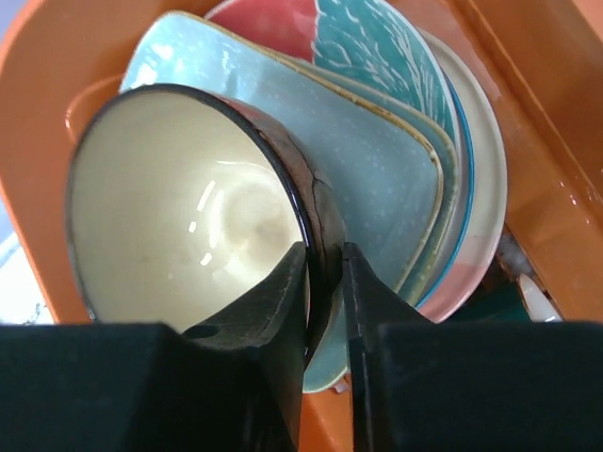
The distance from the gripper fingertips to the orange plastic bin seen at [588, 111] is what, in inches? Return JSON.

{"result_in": 5}

